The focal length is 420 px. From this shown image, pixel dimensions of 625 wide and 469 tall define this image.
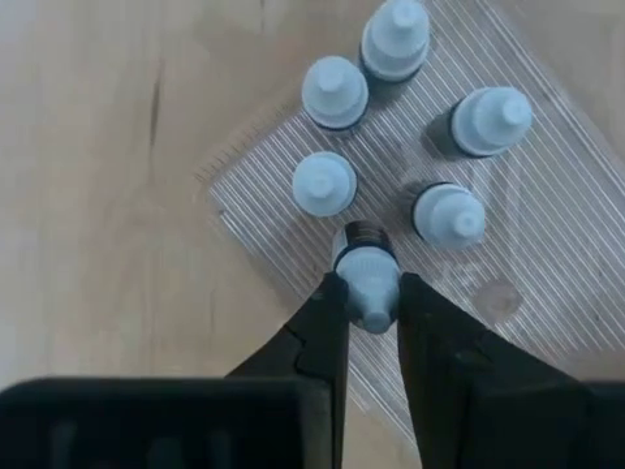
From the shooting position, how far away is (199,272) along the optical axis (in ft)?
0.495

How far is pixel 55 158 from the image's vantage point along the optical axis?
5.91 inches

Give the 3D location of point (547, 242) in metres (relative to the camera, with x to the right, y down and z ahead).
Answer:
(0.080, 0.003, 0.140)

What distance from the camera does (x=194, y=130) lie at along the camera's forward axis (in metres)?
0.145

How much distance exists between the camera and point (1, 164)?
15.2 centimetres

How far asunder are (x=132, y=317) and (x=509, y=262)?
0.135 meters

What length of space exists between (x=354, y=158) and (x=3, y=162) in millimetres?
124

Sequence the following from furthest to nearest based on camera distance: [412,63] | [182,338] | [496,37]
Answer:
[182,338] → [496,37] → [412,63]

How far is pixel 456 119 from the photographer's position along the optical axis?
114 millimetres

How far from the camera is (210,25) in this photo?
141mm

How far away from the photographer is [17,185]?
0.500 ft

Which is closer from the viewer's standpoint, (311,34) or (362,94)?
(362,94)

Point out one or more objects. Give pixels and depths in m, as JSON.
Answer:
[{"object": "bottle", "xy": [362, 235], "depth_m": 0.121}]

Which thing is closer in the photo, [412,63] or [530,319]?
[412,63]

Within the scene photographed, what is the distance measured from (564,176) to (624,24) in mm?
51

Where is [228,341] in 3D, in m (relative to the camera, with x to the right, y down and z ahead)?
(-0.030, 0.039, 0.153)

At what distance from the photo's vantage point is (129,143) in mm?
147

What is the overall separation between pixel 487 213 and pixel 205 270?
99 mm
